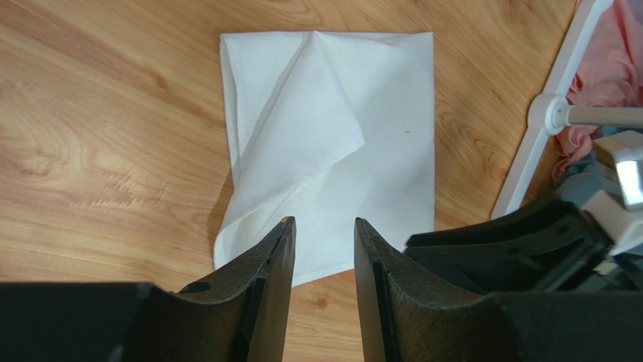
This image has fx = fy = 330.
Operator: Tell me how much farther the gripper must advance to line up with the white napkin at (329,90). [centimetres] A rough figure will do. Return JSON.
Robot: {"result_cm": 19}
